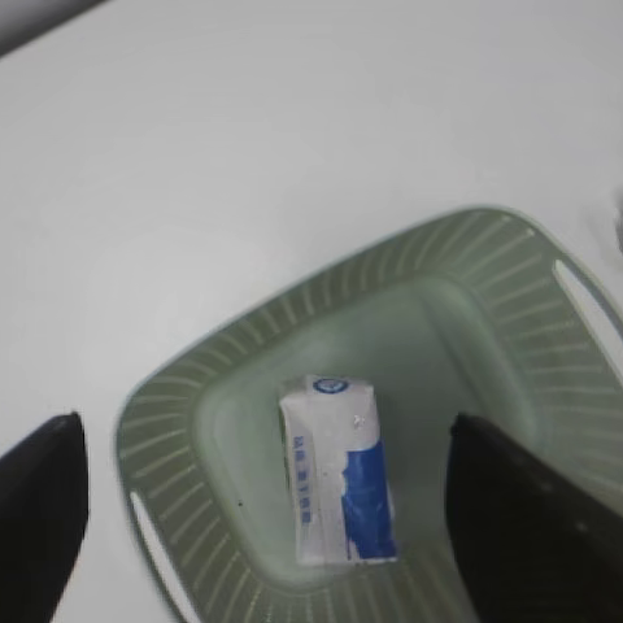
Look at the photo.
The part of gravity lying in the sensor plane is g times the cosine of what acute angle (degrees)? 86 deg
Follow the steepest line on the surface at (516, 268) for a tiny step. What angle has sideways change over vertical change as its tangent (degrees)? 9 deg
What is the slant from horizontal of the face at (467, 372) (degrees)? 1 deg
